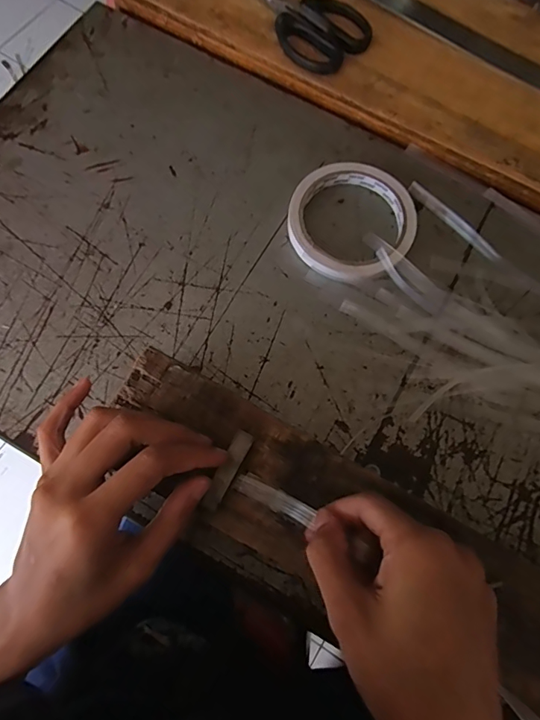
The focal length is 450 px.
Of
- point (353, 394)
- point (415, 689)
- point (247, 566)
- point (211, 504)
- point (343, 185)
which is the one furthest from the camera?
point (343, 185)

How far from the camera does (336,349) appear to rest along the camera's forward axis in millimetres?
323

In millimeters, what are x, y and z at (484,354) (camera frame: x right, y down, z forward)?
(153, -4, 324)

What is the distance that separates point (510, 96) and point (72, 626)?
48.2 centimetres

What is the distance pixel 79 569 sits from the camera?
0.203 metres

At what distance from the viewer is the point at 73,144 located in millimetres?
363

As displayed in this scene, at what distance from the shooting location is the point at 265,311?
1.080 feet

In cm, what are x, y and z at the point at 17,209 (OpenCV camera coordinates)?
(-19.3, -11.5, 34.6)

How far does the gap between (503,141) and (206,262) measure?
260mm

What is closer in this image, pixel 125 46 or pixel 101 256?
pixel 101 256

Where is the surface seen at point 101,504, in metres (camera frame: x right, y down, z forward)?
(-0.074, 0.064, 0.199)

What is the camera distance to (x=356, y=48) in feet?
1.248

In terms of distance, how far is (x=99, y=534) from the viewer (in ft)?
0.657

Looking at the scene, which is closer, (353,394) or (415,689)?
(415,689)

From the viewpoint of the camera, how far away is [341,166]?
1.152 feet

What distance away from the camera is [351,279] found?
33.5 centimetres

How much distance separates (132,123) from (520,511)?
41.0 centimetres

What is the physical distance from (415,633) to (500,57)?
17.82 inches

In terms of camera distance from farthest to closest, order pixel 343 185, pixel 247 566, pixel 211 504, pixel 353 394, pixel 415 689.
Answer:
1. pixel 343 185
2. pixel 353 394
3. pixel 247 566
4. pixel 211 504
5. pixel 415 689

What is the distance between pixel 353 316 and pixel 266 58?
23.8 centimetres

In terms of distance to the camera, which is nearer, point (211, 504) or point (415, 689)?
point (415, 689)

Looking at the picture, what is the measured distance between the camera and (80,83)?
0.380 m

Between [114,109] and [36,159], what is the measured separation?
0.249 feet
